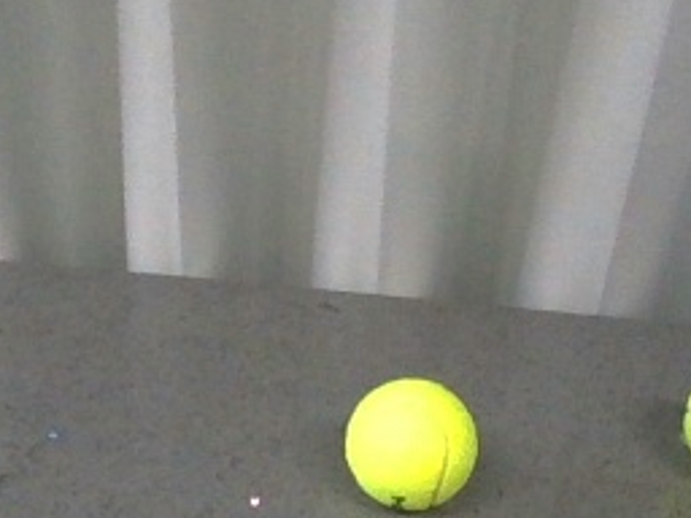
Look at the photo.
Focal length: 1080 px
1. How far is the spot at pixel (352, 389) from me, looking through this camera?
642 millimeters
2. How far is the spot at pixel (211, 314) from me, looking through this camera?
713 millimeters
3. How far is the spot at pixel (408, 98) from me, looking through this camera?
691 millimeters
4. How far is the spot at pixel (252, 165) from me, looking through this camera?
712 millimeters
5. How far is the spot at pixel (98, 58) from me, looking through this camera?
685 millimeters
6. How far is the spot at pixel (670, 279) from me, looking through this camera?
743 millimeters
